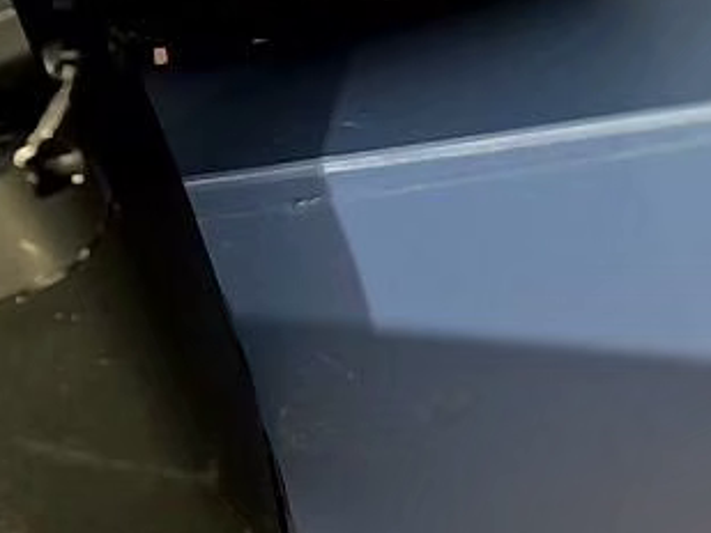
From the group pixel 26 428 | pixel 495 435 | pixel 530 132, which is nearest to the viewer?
pixel 26 428

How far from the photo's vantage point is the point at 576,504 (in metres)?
0.143

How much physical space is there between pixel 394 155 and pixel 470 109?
1.3 centimetres

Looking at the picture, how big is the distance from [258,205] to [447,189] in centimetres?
2.4

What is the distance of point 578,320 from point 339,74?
0.165 feet

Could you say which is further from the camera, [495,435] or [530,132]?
[495,435]

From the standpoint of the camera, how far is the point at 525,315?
0.356 ft

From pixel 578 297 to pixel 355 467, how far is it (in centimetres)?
4.7

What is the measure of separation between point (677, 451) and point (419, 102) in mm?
83

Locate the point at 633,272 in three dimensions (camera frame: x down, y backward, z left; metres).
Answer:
(0.000, -0.108, -0.038)

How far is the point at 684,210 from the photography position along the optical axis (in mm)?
105

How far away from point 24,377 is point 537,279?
0.231ft

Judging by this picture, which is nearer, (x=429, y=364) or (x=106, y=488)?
(x=106, y=488)

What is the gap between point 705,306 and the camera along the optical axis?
115 mm

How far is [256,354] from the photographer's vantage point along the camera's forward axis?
0.340 ft

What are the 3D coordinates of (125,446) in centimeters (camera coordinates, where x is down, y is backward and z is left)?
(1.9, -7.0, 2.4)

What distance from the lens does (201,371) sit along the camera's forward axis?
7.3 cm

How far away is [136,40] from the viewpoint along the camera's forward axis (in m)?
0.077

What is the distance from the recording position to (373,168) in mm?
88

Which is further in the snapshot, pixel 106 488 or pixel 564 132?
pixel 564 132

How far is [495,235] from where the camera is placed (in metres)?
0.098

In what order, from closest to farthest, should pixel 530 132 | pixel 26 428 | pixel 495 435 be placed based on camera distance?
pixel 26 428 → pixel 530 132 → pixel 495 435

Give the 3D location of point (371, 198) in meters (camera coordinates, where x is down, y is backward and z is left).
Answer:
(-0.009, -0.091, -0.002)
